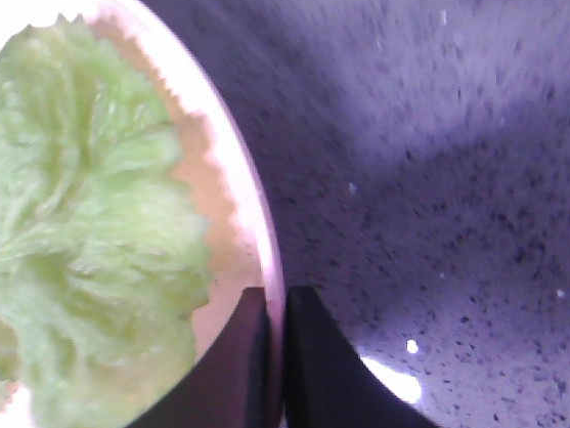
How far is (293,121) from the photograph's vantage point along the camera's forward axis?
16.7 cm

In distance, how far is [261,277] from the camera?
12.9 cm

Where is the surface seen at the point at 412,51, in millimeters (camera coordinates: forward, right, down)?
(152, 38, -49)

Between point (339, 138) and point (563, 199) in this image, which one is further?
point (339, 138)

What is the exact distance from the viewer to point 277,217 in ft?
0.56

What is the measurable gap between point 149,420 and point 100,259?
8.1 cm

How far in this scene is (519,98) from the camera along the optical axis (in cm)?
14.2

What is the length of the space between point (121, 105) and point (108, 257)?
4.1 cm

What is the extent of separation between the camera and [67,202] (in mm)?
141

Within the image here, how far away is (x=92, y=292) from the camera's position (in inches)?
5.51

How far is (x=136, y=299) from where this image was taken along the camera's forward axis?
5.37 inches

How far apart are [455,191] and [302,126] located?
52 mm

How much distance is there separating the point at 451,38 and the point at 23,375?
15.7cm

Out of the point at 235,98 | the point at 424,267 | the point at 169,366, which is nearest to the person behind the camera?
the point at 169,366

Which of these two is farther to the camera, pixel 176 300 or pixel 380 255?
pixel 380 255

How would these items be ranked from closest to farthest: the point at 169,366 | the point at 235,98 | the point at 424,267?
the point at 169,366 → the point at 424,267 → the point at 235,98

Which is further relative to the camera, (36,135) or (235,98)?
(235,98)

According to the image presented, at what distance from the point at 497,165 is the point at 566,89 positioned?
1.03 inches

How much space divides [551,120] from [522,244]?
0.04 meters

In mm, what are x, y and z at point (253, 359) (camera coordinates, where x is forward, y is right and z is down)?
(86, -5, 24)

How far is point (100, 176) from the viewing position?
0.14 meters

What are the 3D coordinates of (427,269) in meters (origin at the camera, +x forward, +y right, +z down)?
(0.153, 0.043, 0.017)

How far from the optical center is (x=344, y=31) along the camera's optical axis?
0.16m
